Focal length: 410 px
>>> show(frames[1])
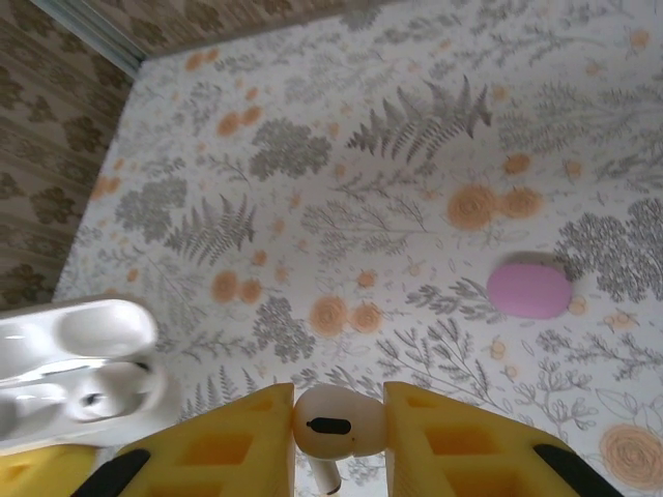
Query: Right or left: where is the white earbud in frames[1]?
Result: left
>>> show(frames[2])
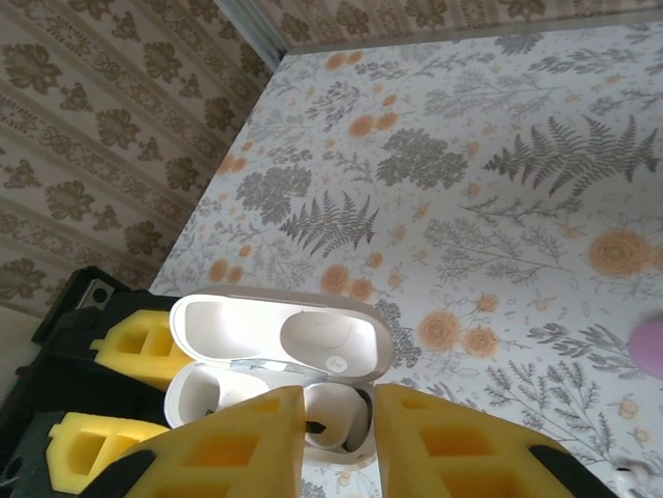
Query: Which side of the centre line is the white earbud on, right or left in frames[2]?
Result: right
